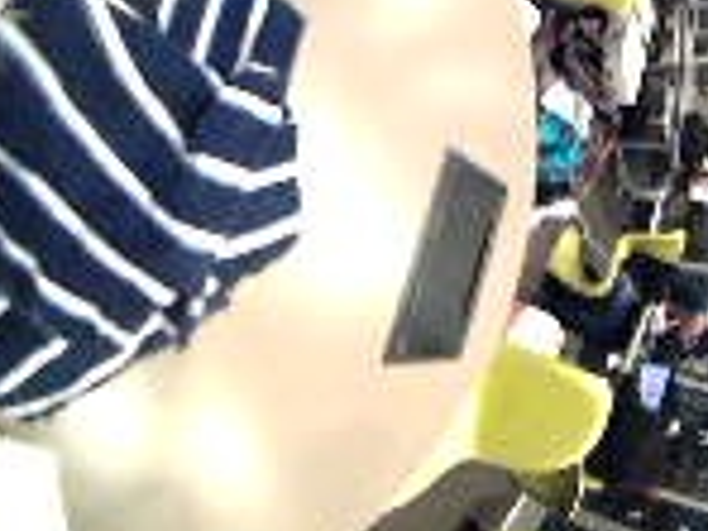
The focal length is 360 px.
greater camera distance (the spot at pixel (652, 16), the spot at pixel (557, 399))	The spot at pixel (652, 16).
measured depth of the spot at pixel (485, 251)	0.43 meters.
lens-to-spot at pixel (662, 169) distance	2.82 meters.
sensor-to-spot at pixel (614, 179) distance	2.73 meters.
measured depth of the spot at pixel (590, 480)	1.34 meters.
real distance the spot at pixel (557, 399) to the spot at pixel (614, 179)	2.84 meters.
